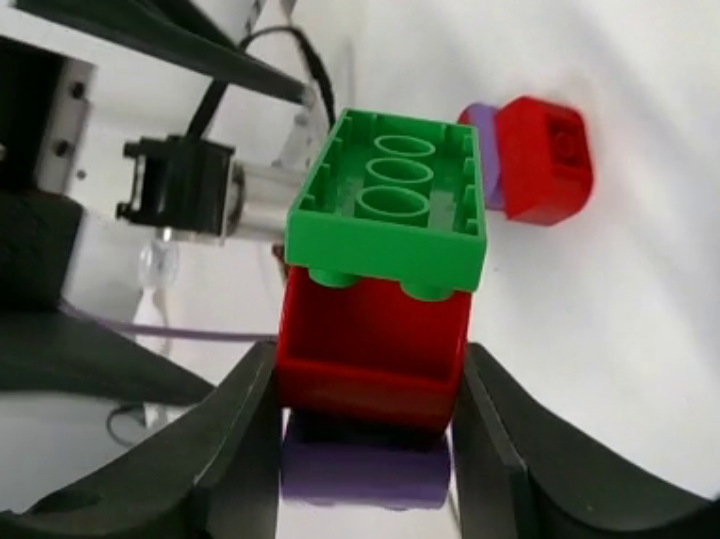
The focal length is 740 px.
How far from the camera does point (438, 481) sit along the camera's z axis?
0.440ft

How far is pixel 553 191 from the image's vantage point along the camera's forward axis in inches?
14.67

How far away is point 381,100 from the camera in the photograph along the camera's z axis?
1.929 ft

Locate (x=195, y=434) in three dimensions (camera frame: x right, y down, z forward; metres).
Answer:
(-0.021, 0.021, 0.096)

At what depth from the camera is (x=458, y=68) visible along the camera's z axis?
1.633 ft

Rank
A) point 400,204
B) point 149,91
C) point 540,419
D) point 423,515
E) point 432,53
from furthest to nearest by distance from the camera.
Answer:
point 149,91, point 432,53, point 423,515, point 400,204, point 540,419

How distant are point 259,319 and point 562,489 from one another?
2.251ft

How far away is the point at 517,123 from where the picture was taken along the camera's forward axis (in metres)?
0.389

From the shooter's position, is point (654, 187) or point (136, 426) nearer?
point (654, 187)

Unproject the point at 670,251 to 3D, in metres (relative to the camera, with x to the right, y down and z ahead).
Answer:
(0.143, -0.008, 0.336)

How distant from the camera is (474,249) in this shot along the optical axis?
0.114 metres

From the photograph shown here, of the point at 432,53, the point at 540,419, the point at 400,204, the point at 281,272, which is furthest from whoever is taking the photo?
the point at 281,272

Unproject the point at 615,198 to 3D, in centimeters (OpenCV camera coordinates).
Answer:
(12.9, -3.6, 36.8)

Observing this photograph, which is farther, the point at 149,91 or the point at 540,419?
the point at 149,91

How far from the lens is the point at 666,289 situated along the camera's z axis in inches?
13.26

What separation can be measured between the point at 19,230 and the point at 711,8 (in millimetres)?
302

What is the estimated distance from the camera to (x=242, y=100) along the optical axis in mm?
851

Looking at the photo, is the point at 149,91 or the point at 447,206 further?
the point at 149,91

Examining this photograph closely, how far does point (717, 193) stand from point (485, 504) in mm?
264

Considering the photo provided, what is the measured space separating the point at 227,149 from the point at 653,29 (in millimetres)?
334

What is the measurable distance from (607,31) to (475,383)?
1.053 feet

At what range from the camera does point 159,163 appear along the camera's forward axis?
21.88 inches

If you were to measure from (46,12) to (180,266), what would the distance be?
860 mm
